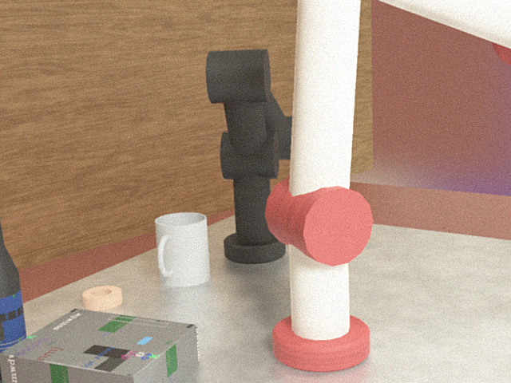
how far away is the mug at [182, 249] from the camera in this shot
A rough figure will do.
Answer:
Roughly 1.4 metres from the viewpoint.
Which is farther from the spot the photo was taken from, the surface at [104, 337] or the surface at [145, 286]?
Answer:
The surface at [145, 286] is deeper.
depth check: the surface at [233, 65] beyond the surface at [283, 169]?
Answer:
No
How far back from the lens is the surface at [31, 353]? A rough figure will do.
Answer:
It's roughly 1.0 metres from the lens.
Checking: how far is the surface at [86, 294] from my camera right now? A rough figure will do.
Answer:
I'd say 1.3 metres.
How far does the surface at [233, 65] sit from the mug at [182, 249]? A rough figure will do.
Answer:
Best guess: 0.3 metres.
I'm checking: the surface at [299, 114] further than 0.6 metres from the camera?
Answer:
Yes
Let me check the distance from the surface at [86, 294] to the surface at [299, 114]. A rough figure will do.
Answer:
Roughly 0.5 metres in a straight line.
